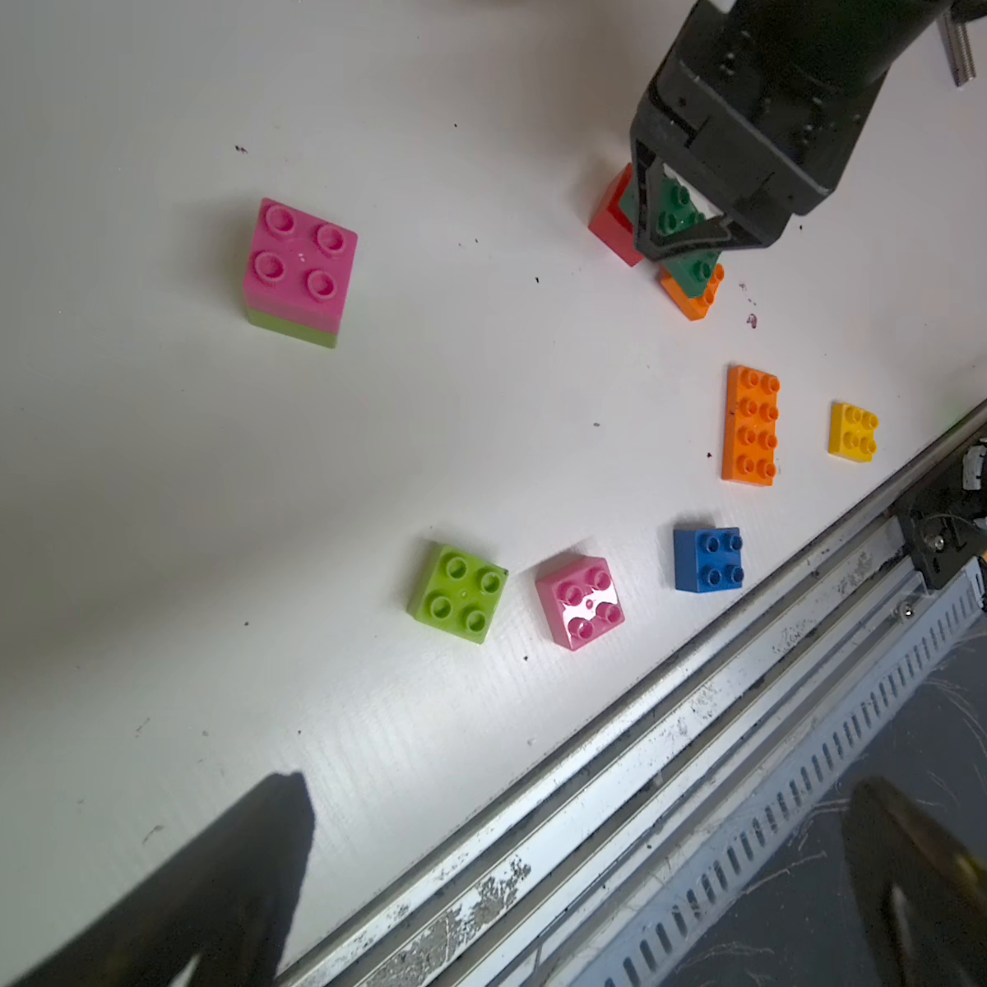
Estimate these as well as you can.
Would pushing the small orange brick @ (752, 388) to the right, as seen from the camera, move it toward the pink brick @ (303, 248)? no
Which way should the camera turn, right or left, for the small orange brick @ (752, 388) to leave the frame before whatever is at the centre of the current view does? left
